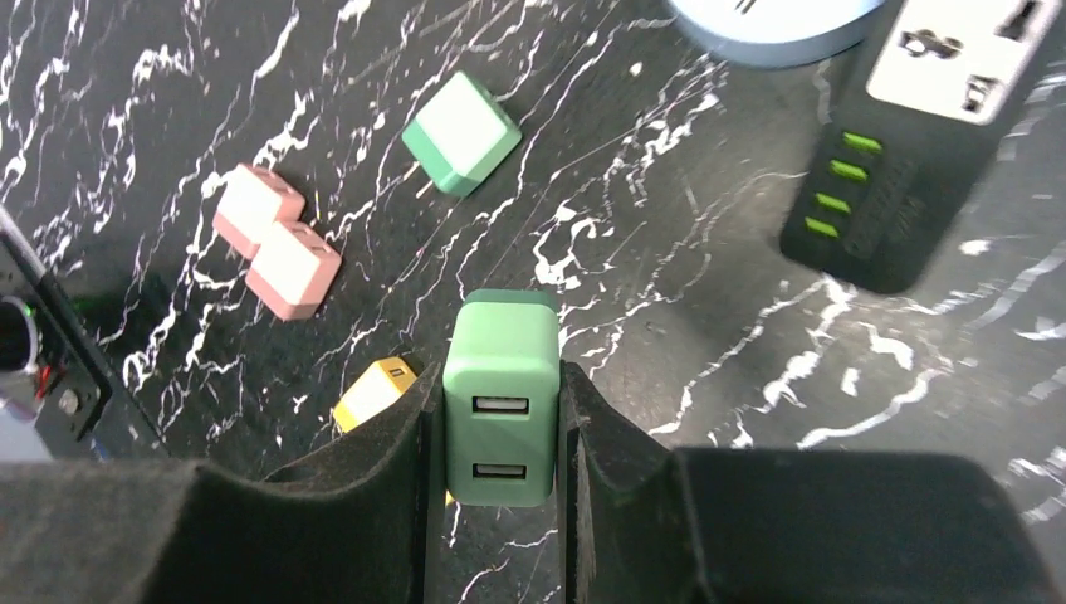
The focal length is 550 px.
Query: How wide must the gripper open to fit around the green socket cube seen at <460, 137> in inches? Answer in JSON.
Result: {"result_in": 1.8}
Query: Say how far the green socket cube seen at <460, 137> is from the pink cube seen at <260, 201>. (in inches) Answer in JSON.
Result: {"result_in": 5.5}
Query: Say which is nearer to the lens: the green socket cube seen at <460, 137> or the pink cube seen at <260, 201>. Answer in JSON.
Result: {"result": "green socket cube"}
